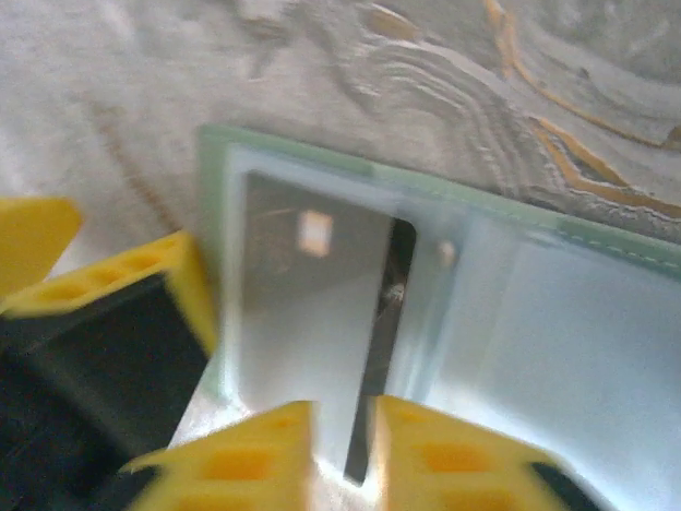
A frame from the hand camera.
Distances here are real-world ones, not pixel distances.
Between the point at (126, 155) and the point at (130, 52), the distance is 3.8 centimetres.
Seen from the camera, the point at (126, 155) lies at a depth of 16.6 centimetres.
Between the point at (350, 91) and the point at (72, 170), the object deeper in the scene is the point at (72, 170).
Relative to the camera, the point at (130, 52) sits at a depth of 14.9 centimetres.
